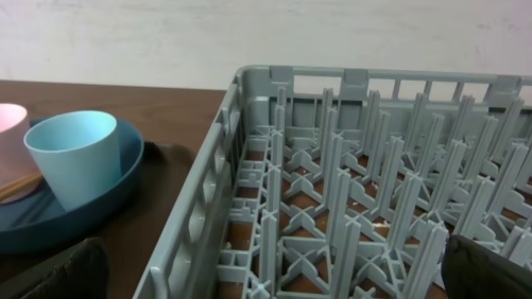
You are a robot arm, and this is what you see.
When listing objects in order starting from the image's left edge, does the light blue cup come after or before the gripper? -> Before.
Suppose someone pokes the pegged grey rack at (357, 193) so it slides left in the picture; does it go toward the centre or away from the centre of the frame? -> Toward the centre.
Which side edge of the frame is the plate at (29, 225) farthest from: left or right? -> Right.
